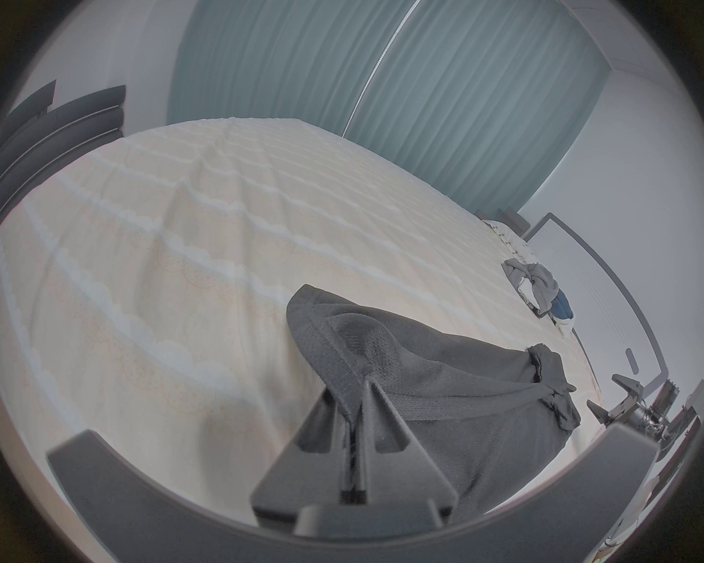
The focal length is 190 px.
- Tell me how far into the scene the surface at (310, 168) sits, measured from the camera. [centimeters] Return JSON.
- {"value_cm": 35.8}
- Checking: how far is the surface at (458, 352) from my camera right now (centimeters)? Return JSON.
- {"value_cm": 17.3}
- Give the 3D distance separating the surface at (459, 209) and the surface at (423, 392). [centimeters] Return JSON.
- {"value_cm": 120.2}
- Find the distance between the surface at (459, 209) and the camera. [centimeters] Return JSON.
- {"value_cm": 102.1}
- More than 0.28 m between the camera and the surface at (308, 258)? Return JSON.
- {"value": false}
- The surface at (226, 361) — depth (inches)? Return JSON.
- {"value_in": 3.9}
